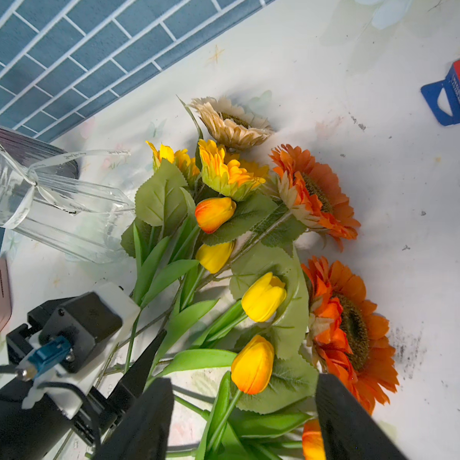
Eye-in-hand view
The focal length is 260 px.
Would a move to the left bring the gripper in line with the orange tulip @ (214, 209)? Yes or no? Yes.
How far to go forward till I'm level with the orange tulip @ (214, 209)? 7.5 in forward.
